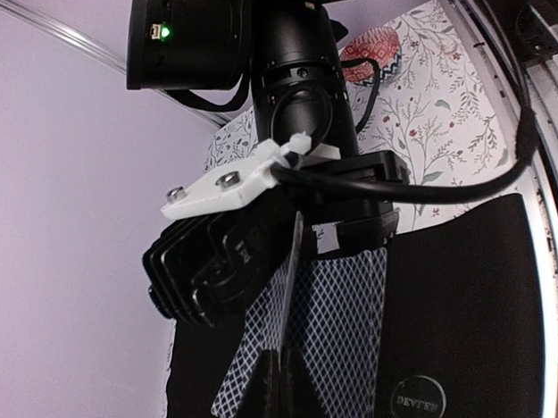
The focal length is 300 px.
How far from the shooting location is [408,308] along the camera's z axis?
29.8 centimetres

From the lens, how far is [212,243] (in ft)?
0.267

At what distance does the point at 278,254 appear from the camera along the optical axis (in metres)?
0.096

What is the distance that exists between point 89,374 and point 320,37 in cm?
71.1

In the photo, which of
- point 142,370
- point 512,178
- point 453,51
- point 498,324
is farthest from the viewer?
point 142,370

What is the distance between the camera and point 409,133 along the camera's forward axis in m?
0.380

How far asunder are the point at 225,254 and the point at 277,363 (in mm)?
37

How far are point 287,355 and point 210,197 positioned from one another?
52 mm

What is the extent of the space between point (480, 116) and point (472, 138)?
3.4 cm

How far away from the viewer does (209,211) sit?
0.286ft

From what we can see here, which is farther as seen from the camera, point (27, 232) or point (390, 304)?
point (27, 232)

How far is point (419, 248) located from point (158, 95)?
2.582 ft

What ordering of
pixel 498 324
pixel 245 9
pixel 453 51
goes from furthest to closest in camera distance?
pixel 453 51
pixel 498 324
pixel 245 9

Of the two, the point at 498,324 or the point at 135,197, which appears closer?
the point at 498,324

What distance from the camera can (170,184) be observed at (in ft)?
2.508

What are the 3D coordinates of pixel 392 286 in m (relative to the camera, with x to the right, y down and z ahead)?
(0.129, 0.088, 0.323)

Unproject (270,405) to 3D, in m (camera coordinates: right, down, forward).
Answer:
(-0.002, 0.048, 0.063)

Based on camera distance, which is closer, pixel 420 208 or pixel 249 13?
pixel 249 13

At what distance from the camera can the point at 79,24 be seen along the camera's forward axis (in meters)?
0.578

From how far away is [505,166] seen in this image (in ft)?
0.875

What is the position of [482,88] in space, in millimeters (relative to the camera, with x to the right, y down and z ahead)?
(264, -155, 313)

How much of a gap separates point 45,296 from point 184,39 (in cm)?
62.3

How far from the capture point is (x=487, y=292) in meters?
0.233
